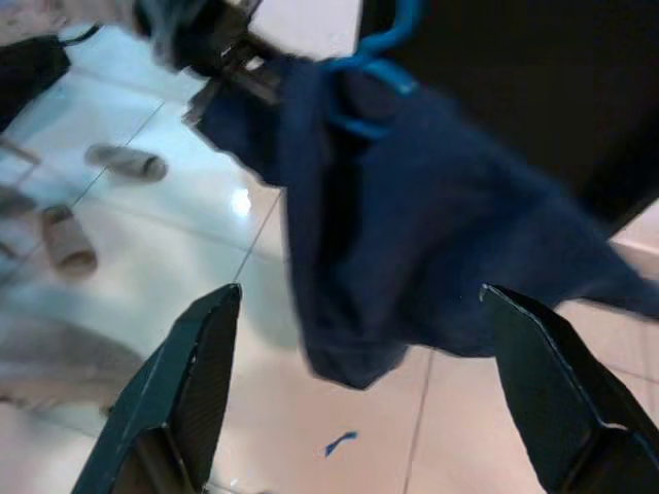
### Point (x=202, y=353) or point (x=63, y=220): which one is farther away from the camera?
Point (x=63, y=220).

### How far is point (x=131, y=435) from me, looking through this camera?
~6.5 cm.

### how far away is point (x=547, y=478) from the camera in this shot
~8.1 cm.

### the depth at point (x=191, y=315)?
~9.1 cm.

### What's the z-distance of point (x=637, y=459) from the camera?
~7.1 cm.

### Tell me the distance from the viewpoint to point (x=150, y=365).
~7.8 cm.

